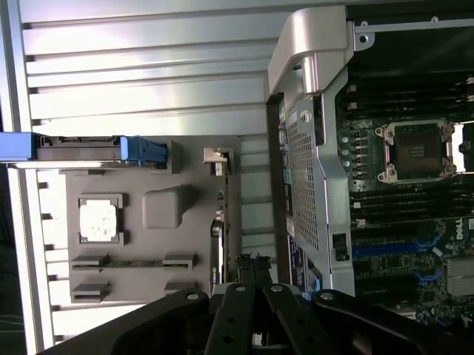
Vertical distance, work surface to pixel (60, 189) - 0.000 m
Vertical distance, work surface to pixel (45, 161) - 0.152 m
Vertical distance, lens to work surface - 0.367 m
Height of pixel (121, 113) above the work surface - 0.000 m
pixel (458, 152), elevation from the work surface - 0.021 m
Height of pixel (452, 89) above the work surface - 0.015 m
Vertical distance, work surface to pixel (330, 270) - 0.161 m
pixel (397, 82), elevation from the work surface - 0.016 m
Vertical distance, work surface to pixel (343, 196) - 0.163 m
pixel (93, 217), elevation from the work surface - 0.020 m
